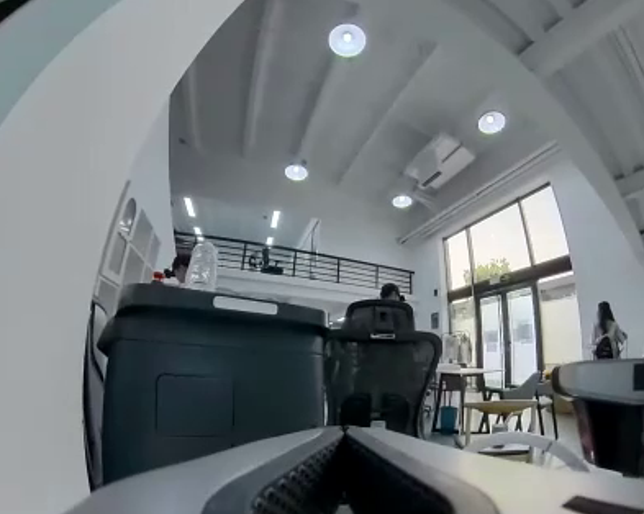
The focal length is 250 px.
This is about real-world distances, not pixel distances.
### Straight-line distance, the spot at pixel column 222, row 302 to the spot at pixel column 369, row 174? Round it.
6.2 m.

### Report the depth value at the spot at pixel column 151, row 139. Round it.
2.1 m.

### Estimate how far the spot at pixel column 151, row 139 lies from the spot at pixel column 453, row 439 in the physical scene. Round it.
4.2 m.

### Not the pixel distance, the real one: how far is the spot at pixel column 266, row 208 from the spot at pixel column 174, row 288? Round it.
5.8 m.

